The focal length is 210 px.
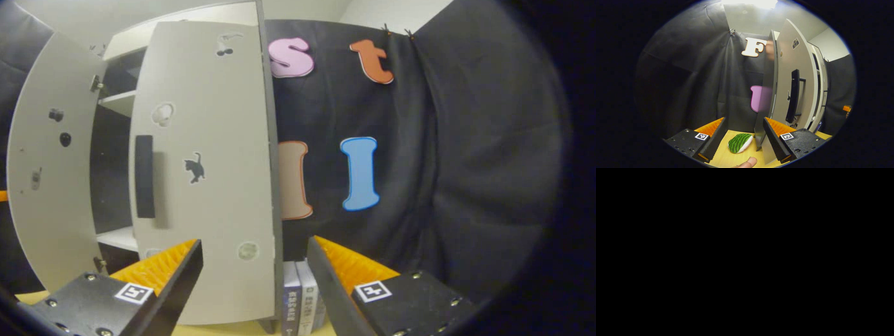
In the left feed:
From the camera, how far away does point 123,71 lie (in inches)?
17.44

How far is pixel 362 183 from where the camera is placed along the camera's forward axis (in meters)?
0.773

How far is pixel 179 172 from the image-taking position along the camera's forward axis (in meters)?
0.322

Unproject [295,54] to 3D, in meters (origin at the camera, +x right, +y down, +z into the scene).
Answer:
(0.015, -0.522, 0.730)

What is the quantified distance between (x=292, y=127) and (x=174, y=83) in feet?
1.536

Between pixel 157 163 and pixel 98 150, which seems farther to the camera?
pixel 98 150

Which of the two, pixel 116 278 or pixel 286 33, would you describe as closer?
pixel 116 278

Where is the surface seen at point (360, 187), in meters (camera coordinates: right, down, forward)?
(0.244, 0.085, 0.772)

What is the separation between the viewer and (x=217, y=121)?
14.04 inches

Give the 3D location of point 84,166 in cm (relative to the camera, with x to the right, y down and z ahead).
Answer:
(-53.4, 0.7, 31.0)

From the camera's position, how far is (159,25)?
0.273 metres

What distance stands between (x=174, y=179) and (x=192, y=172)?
37 mm

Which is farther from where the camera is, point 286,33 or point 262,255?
point 286,33

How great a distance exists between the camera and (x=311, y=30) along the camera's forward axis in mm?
755

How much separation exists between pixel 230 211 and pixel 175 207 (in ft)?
0.340

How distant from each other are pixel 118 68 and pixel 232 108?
0.522 metres

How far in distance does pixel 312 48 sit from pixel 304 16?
1472mm

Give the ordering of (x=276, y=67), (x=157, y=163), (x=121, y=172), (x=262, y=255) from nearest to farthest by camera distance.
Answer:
(x=157, y=163) < (x=262, y=255) < (x=121, y=172) < (x=276, y=67)

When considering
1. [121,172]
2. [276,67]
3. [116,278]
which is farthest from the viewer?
[276,67]

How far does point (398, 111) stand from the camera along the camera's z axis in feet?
2.623

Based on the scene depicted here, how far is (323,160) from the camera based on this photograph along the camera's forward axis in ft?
2.450

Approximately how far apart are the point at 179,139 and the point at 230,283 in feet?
1.127

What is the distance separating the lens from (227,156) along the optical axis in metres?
0.362
